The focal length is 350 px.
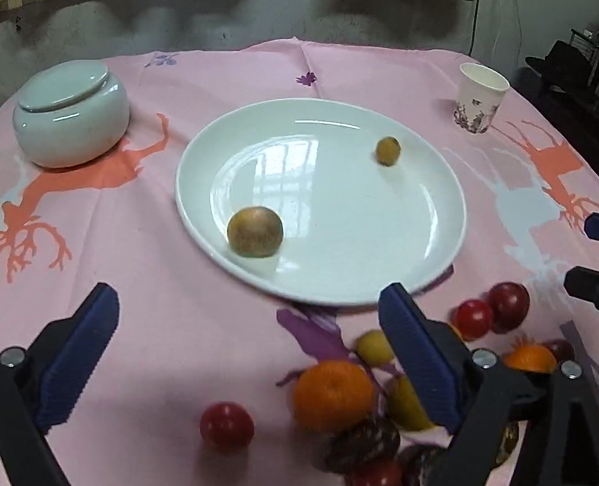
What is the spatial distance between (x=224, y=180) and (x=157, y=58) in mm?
320

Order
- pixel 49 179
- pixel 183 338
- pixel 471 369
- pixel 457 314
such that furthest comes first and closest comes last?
pixel 49 179 > pixel 457 314 > pixel 183 338 > pixel 471 369

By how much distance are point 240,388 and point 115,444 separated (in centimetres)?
8.7

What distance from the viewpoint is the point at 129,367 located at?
19.9 centimetres

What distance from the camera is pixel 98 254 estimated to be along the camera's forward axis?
246 millimetres

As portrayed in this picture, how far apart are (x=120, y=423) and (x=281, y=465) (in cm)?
10.0

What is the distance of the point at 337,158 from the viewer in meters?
0.351

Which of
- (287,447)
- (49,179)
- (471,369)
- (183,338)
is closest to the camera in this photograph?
(471,369)

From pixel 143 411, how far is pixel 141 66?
0.475 metres

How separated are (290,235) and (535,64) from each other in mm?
1337

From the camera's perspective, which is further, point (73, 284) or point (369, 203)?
point (369, 203)

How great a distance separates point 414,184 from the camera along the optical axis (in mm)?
336

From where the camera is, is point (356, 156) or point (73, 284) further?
point (356, 156)

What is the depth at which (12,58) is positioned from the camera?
2.241ft

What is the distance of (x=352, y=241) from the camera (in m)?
0.287

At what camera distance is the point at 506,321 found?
0.767ft

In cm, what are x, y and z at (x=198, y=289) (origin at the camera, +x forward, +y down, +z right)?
(24.2, 3.5, -7.1)

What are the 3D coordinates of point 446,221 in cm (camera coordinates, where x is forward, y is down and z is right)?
(29.3, -1.5, 13.2)

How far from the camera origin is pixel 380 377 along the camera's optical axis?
8.62 inches

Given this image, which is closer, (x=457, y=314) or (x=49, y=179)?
(x=457, y=314)

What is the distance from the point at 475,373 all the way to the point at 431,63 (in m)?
0.615

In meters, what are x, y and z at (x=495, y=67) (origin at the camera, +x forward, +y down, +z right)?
(1.073, -0.627, 0.791)

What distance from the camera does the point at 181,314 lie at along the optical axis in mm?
229
